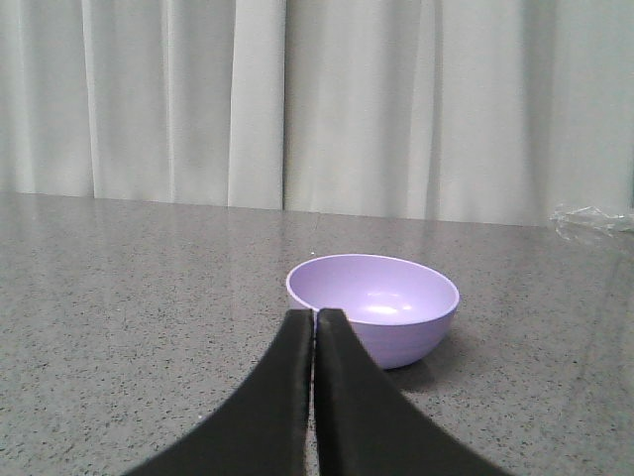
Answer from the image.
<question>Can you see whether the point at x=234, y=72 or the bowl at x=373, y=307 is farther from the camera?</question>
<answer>point at x=234, y=72</answer>
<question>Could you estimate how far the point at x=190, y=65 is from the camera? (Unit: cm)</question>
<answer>77.4</answer>
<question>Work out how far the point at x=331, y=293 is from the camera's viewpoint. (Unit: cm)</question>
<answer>43.0</answer>
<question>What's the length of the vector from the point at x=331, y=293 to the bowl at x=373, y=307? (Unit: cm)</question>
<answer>3.9</answer>
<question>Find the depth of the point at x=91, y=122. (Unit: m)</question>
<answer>0.808</answer>
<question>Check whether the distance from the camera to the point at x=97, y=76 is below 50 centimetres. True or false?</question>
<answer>false</answer>
